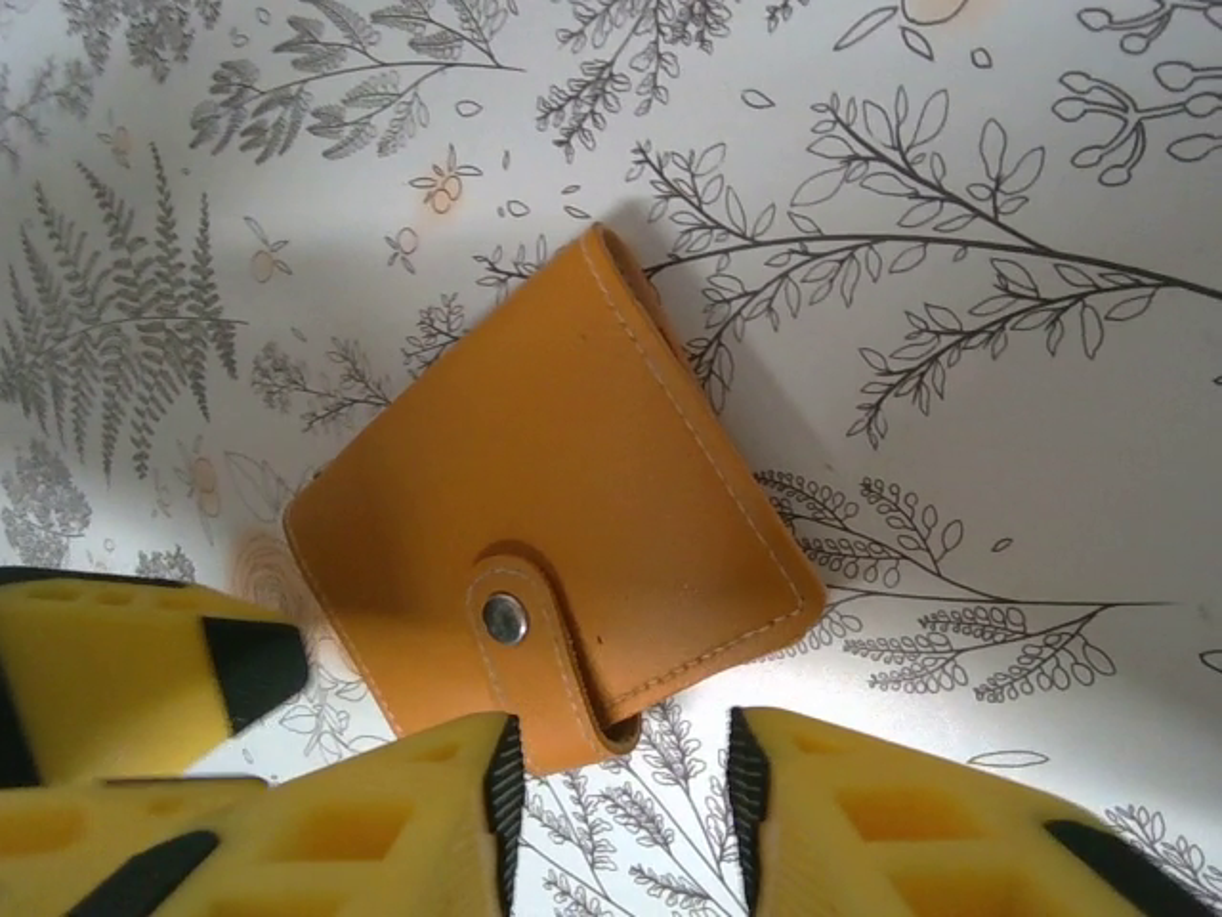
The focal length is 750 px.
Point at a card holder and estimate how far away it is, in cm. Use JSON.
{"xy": [545, 539], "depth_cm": 13.3}
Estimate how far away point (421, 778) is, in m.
0.072
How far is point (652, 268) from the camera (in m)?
0.132
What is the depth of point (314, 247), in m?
0.177
